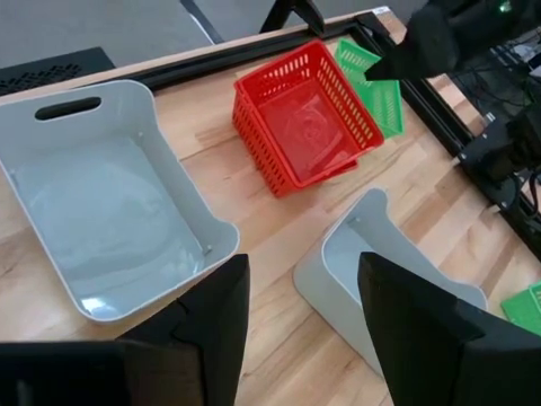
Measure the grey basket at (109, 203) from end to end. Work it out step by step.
Real size ≈ 20.3 cm
Endpoints: (60, 92), (170, 292)
Size in pixels = √((170 - 60)² + (292 - 92)²) = 228 px
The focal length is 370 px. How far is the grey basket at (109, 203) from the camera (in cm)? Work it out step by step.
Distance = focal length · real size / size in pixels = 370 · 20.3 / 228 = 32.9 cm
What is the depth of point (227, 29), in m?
1.789
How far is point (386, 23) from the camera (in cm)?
77.8
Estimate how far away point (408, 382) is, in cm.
7.6
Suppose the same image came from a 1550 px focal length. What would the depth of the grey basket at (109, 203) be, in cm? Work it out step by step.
Distance = focal length · real size / size in pixels = 1550 · 20.3 / 228 = 138.0 cm
